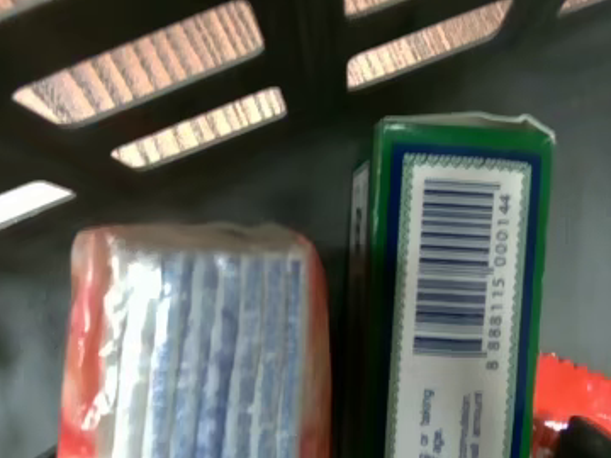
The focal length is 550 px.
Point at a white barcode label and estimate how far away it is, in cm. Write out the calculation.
Location: (465, 192)
Edges: (393, 354), (517, 359)
Apparent size = sqrt((517 - 393)**2 + (359 - 354)**2) = 124 px
Physical size ~ 1.7 cm
Depth = focal length * physical size / apparent size = 550 * 1.7 / 124 = 7.5 cm
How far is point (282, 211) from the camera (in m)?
0.106
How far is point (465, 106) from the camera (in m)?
0.108
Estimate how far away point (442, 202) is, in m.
0.073
